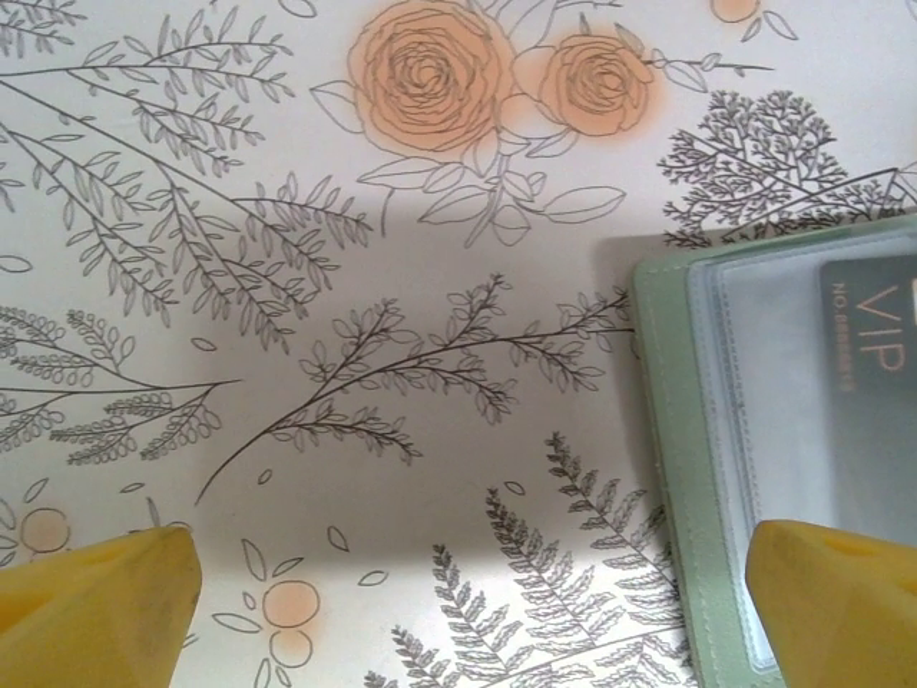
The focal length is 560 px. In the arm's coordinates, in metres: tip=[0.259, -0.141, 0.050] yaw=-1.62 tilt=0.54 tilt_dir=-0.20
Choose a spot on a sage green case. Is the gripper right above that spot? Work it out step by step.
Sage green case: at (674, 379)
Going straight down, the gripper lands at: (459, 503)
Gap right in the picture: about 0.049 m
Gap up in the picture: about 0.028 m
Picture right, in the arm's axes = (cos(yaw), sin(yaw)) = (cos(-1.62), sin(-1.62)) = (-0.049, -0.999)
Picture up, in the arm's axes = (-sin(yaw), cos(yaw)) = (0.999, -0.049)
Move = gap right * picture right + gap up * picture up = 0.049 * (-0.049, -0.999) + 0.028 * (0.999, -0.049) = (0.026, -0.050) m
Goal = tip + move = (0.259, -0.141) + (0.026, -0.050) = (0.285, -0.191) m
Length of the move = sqrt(0.026^2 + (-0.050)^2) = 0.056 m
Lined up (within 0.02 m)? 0.056 >= 0.02, so no
